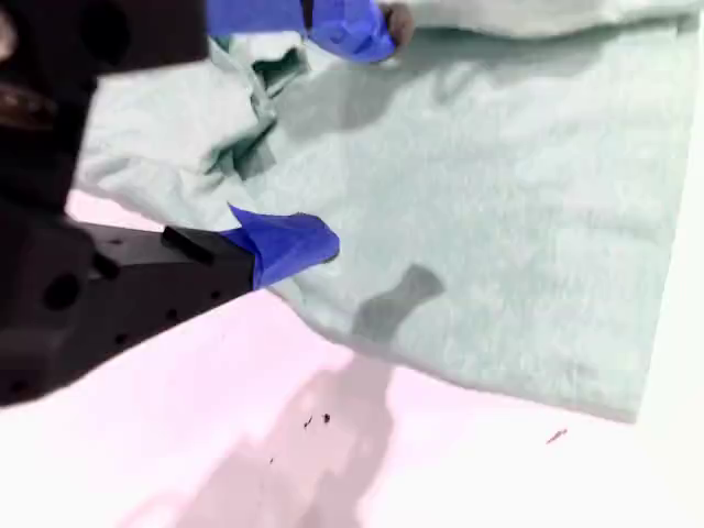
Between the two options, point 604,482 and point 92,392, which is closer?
point 604,482

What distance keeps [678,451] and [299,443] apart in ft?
0.352

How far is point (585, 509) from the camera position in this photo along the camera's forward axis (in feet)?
0.403

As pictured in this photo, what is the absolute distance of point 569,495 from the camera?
0.412 feet

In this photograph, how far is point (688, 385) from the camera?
4.99 inches

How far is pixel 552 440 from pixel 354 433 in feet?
0.192

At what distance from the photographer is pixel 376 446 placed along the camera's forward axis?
146 mm

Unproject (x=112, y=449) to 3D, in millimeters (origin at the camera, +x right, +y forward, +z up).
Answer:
(-97, 179, -79)

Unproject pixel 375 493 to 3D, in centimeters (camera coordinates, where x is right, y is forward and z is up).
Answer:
(0.0, 14.1, -7.7)

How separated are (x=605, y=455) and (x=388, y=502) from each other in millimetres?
61

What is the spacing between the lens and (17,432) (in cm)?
19.5

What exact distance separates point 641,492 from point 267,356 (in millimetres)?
121

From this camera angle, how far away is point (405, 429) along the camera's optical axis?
0.478 ft

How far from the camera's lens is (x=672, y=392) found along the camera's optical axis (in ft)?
0.417

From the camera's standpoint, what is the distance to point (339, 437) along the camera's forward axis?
15.2cm

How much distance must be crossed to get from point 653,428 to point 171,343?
16.6 cm

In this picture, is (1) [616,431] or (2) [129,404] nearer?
(1) [616,431]

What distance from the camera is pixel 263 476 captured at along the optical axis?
156 mm

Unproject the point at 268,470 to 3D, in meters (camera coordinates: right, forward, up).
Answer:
(-0.035, 0.156, -0.077)

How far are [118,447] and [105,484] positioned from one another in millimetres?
14

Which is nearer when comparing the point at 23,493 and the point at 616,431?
the point at 616,431
